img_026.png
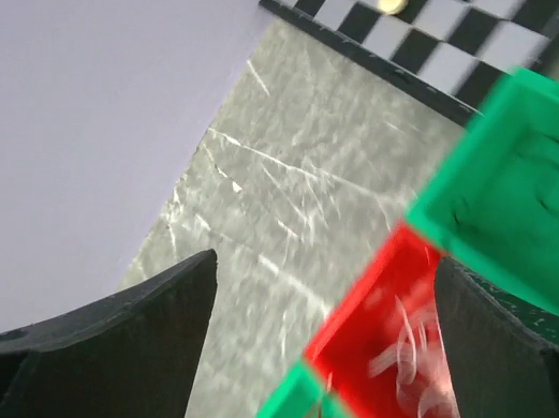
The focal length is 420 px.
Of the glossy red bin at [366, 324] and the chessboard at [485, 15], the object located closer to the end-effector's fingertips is the glossy red bin.
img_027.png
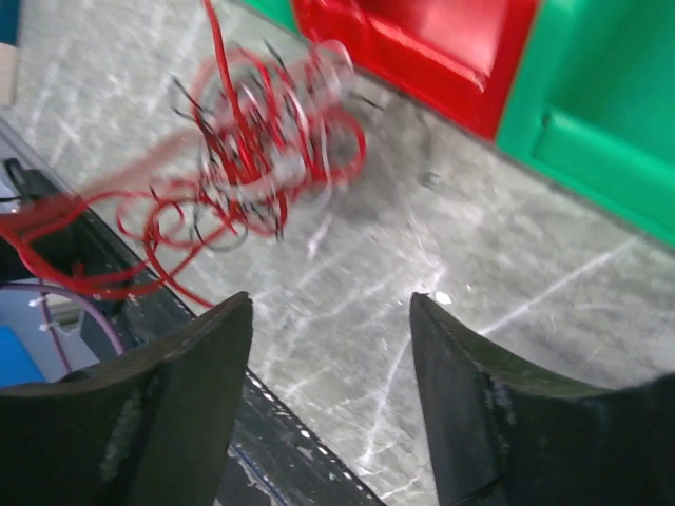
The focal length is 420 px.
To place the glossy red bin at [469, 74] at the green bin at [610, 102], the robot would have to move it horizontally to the right in the image.
